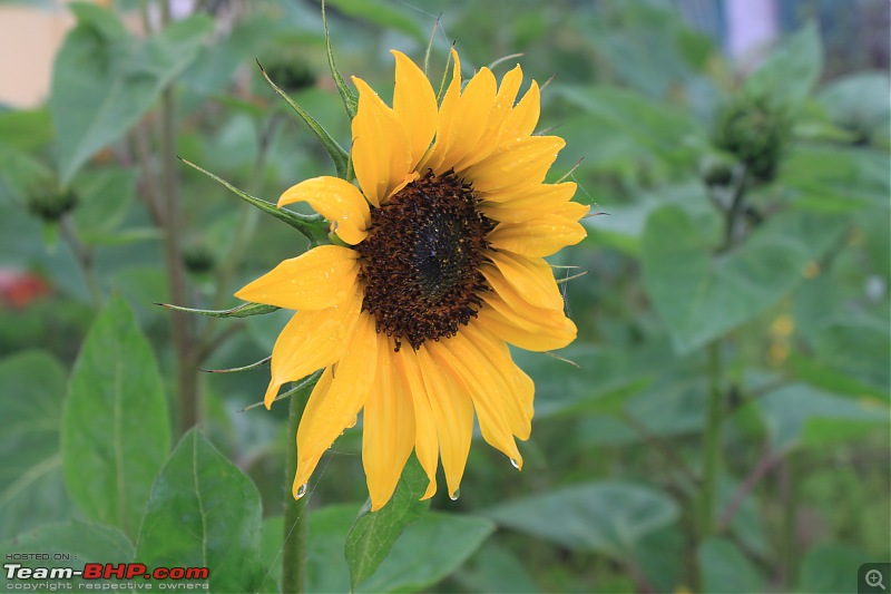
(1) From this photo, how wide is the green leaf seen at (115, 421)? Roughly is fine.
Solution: 4 cm
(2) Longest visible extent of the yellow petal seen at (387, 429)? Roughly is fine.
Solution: 5 cm
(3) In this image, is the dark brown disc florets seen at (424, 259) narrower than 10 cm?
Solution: yes
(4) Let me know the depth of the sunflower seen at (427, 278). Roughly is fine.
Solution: 43 cm
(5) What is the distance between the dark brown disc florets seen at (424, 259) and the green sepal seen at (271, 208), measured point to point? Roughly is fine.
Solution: 7 cm
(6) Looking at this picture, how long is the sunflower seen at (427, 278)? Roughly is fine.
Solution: 14 cm
